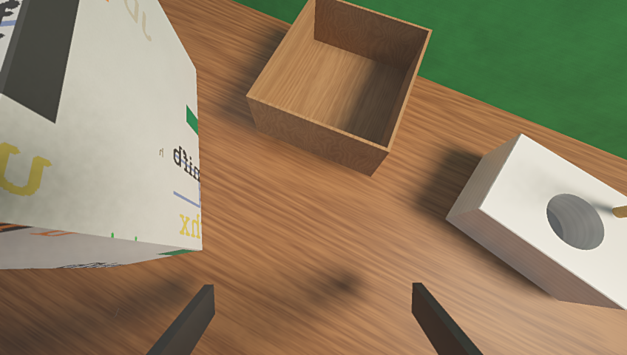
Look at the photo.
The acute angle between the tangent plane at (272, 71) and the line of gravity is 0 deg.
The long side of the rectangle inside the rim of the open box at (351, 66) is 0.100 metres.
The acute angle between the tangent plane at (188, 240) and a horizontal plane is 90 deg.
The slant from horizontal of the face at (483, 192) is 89 deg.
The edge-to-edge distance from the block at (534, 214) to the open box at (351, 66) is 0.057 metres.
